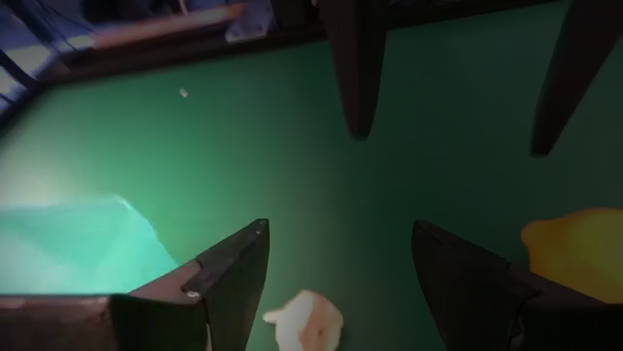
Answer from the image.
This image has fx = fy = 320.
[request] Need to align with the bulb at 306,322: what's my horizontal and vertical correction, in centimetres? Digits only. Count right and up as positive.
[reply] -1.4, -5.7
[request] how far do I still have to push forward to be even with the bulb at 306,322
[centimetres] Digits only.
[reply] 1.8
